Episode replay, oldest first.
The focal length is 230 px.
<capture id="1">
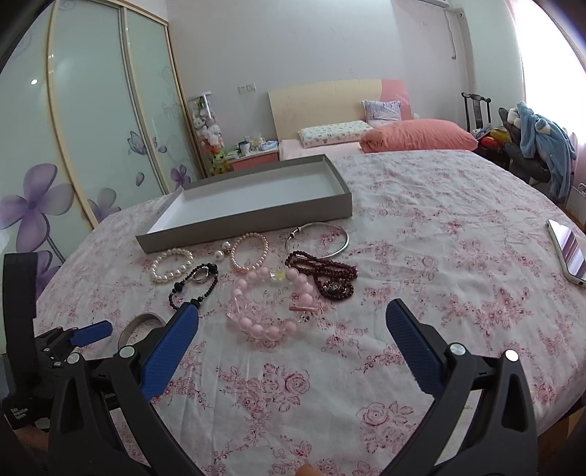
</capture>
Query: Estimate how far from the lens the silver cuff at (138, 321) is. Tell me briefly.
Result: Around 19.5 cm.
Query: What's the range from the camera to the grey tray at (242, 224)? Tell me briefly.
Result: That's 28.7 cm.
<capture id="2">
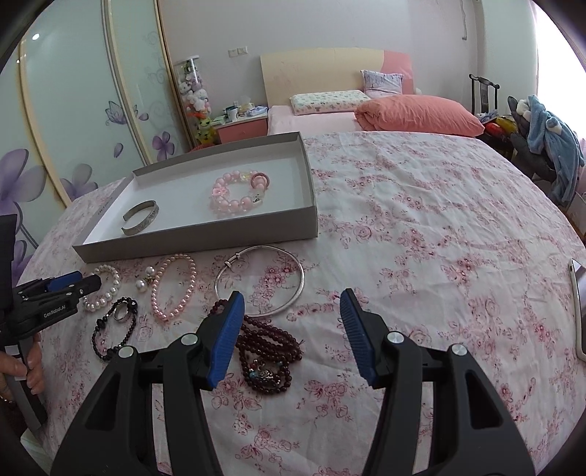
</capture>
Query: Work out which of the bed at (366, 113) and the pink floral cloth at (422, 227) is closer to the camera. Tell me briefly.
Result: Looks like the pink floral cloth.
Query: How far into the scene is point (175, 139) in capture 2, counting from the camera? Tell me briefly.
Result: 176.1 cm from the camera.
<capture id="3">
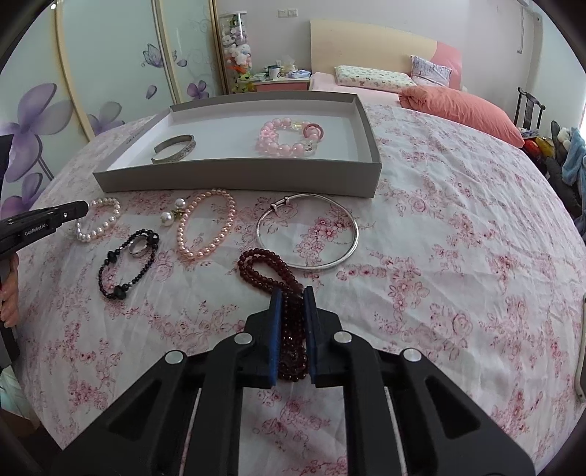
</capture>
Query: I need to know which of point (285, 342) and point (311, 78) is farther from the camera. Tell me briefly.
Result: Point (311, 78), it's more distant.
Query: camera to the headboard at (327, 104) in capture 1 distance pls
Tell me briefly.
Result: Its depth is about 196.4 cm.
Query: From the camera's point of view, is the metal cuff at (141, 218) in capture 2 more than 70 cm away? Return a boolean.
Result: false
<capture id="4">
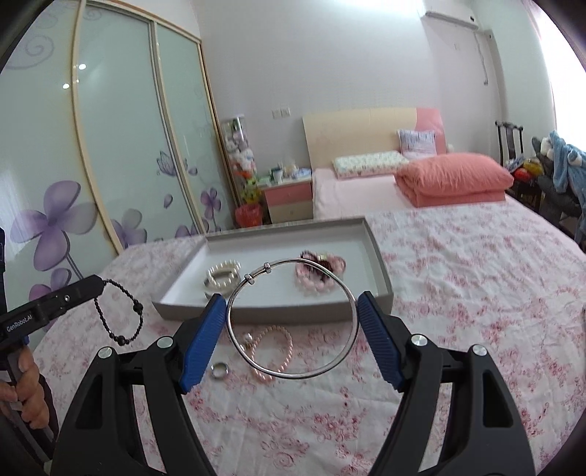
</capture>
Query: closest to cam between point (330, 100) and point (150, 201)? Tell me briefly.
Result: Going with point (150, 201).
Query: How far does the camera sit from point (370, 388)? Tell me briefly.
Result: Depth: 16.2 cm.
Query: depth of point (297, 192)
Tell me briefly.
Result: Roughly 203.5 cm from the viewpoint.
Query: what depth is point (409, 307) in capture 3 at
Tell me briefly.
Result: Looks like 12.0 cm.
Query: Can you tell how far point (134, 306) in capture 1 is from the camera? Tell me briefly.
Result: Close to 21.8 cm.
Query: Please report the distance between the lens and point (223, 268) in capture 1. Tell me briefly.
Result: Approximately 25.3 cm.
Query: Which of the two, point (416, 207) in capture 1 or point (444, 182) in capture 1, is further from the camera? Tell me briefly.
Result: Probably point (444, 182) in capture 1.
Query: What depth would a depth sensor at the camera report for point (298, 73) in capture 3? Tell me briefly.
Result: Looks like 158.5 cm.
